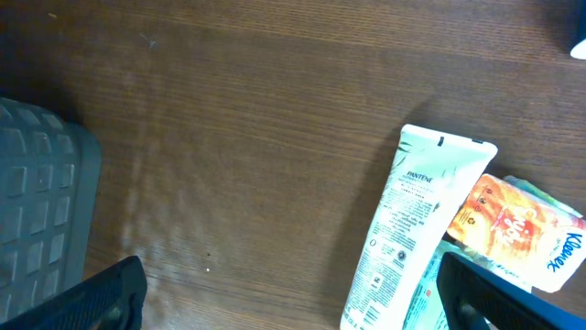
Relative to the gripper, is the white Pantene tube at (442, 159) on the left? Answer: no
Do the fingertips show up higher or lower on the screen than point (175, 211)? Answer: lower
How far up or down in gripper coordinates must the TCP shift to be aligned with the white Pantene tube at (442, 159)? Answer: down 1.0 in
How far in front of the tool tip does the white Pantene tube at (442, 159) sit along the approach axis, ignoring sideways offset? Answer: 5.4 in
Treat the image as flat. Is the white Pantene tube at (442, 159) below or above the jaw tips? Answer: above
